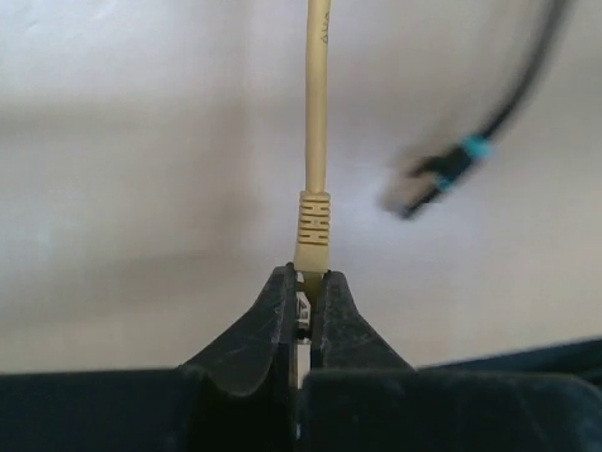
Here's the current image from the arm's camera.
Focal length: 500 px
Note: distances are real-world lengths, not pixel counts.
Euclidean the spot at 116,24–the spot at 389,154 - 11.4 cm.
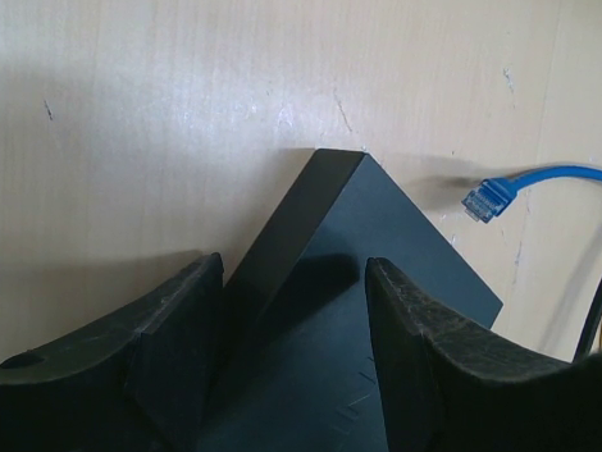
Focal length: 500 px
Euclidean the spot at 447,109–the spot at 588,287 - 16.7 cm.
